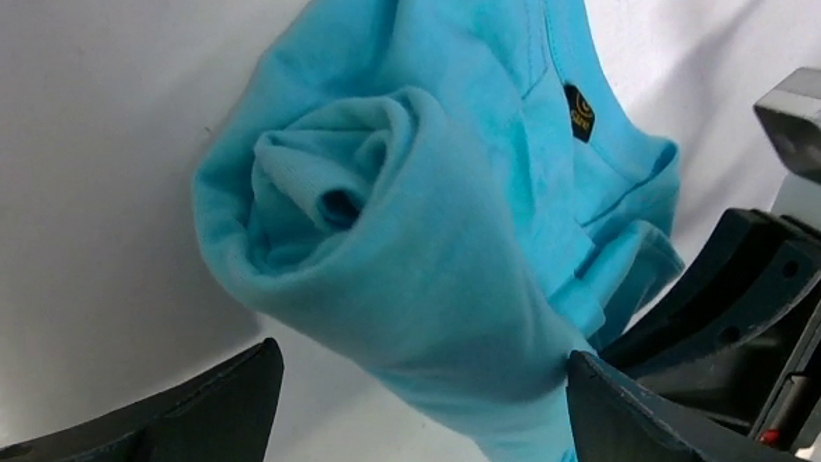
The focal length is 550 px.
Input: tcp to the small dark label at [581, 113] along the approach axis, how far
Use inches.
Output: 4.2 in
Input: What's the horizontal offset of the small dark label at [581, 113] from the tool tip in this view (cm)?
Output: Right by 5.7 cm
